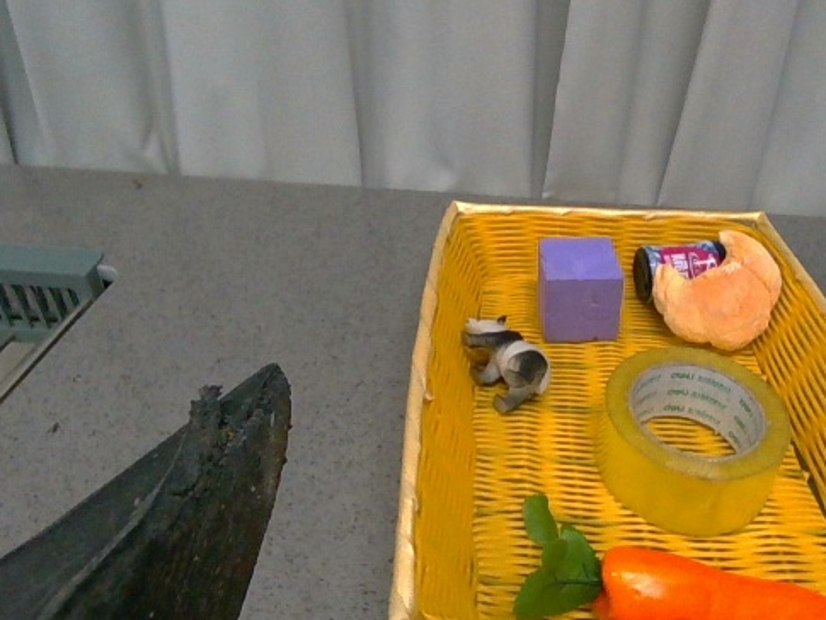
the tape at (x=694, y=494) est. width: 9.9 cm.
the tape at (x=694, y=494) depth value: 36.8 cm.
